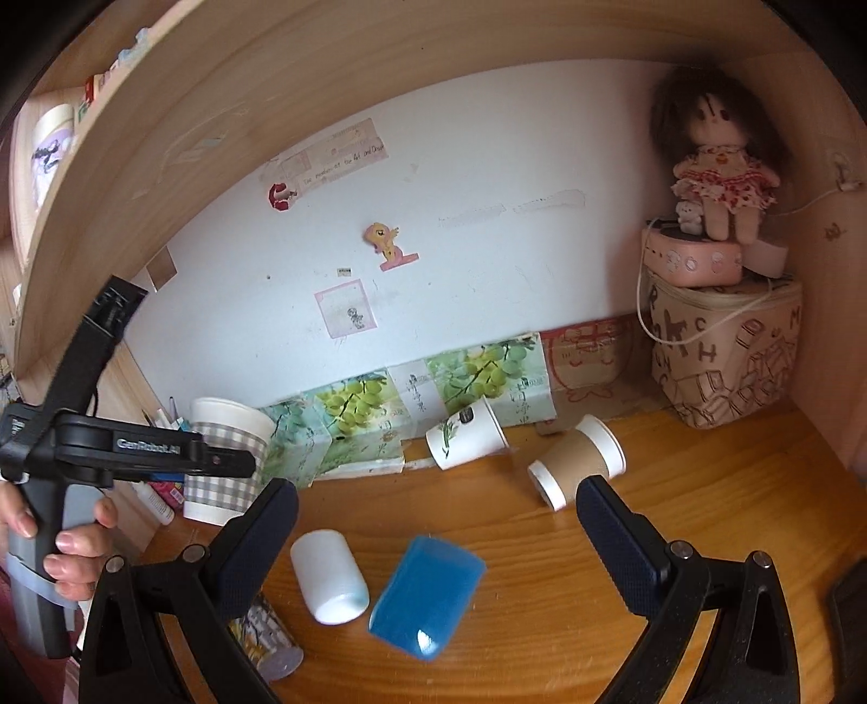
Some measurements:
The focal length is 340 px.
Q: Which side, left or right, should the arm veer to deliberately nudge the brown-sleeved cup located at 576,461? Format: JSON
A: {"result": "right"}
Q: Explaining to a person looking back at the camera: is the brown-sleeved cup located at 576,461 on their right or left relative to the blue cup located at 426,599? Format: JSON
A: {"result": "left"}
